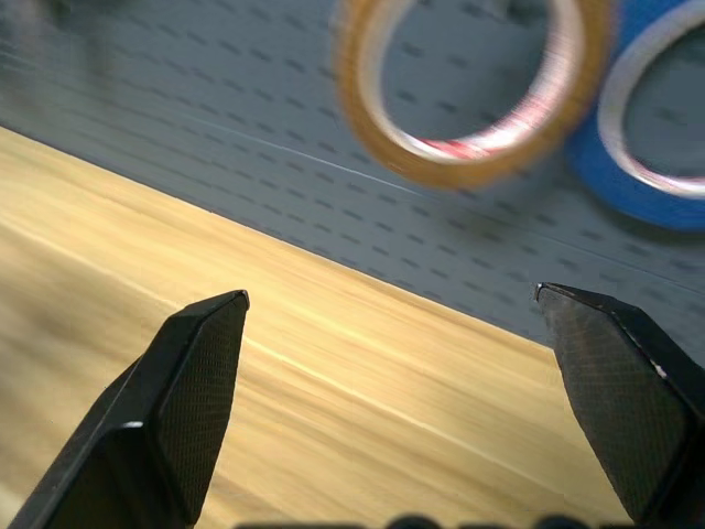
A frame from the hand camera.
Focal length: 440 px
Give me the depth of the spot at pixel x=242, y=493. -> 0.236 metres.
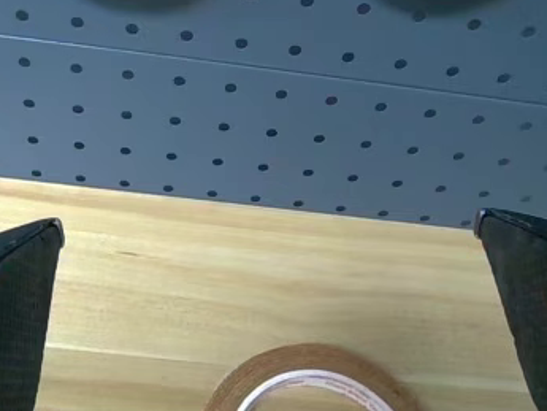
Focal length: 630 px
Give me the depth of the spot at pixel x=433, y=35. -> 0.274 metres.
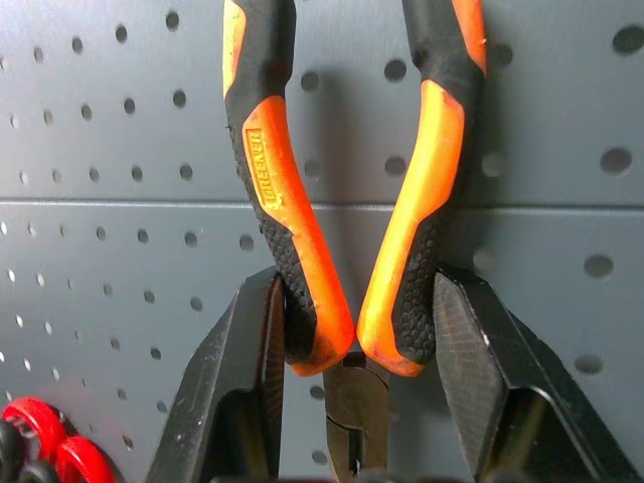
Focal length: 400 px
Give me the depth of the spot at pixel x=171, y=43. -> 0.127 metres.
